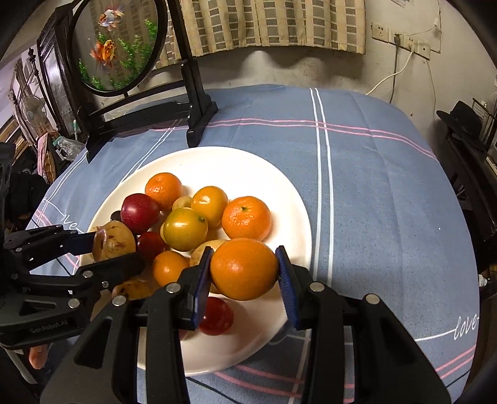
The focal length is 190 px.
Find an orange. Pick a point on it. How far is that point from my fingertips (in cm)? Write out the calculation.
Where the fingertips would meet: at (247, 255), depth ≈ 12.9 cm
Orange: at (244, 265), depth ≈ 9.3 cm
Forward = object depth − fingertip depth = 9.3 − 12.9 = -3.6 cm
Right of the fingertips ≈ -0.2 cm
Down from the fingertips ≈ -0.5 cm
Straight-line distance = √(forward² + right² + down²) = √((-3.6)² + (-0.2)² + (-0.5)²) = 3.6 cm
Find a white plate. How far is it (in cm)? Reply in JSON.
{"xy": [240, 173], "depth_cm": 21.6}
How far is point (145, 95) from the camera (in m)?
0.313
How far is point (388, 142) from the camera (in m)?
0.225
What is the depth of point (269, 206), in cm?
18.9
